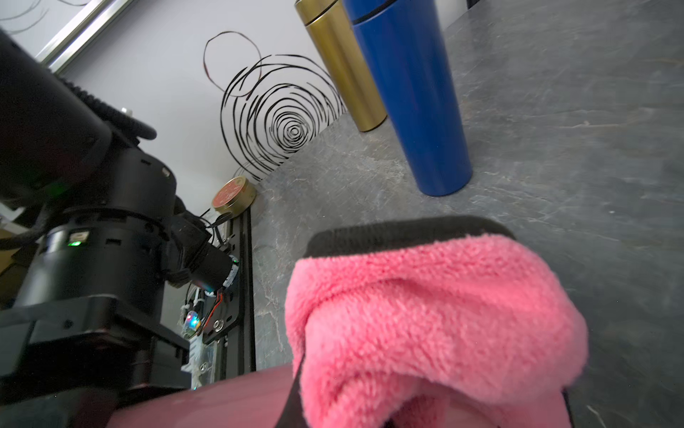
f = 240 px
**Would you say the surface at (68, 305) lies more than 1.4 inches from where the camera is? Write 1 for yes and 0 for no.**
1

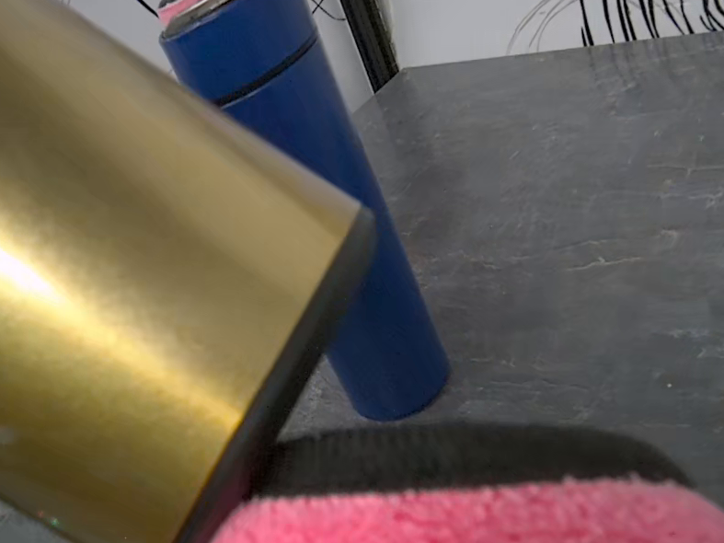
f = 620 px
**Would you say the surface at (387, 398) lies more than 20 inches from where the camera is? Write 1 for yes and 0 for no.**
0

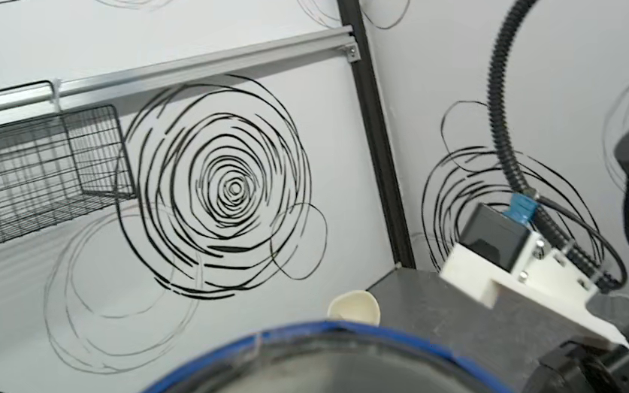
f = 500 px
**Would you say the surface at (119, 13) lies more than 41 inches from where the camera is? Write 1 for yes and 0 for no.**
0

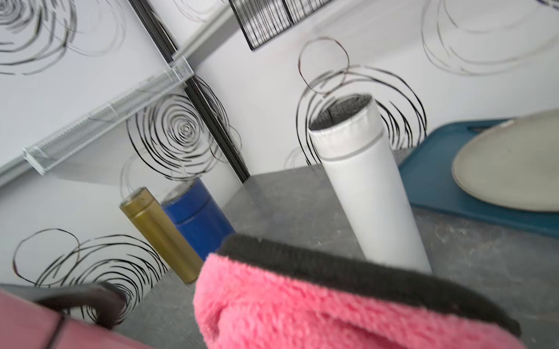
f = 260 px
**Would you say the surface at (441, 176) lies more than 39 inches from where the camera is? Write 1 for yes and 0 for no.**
0

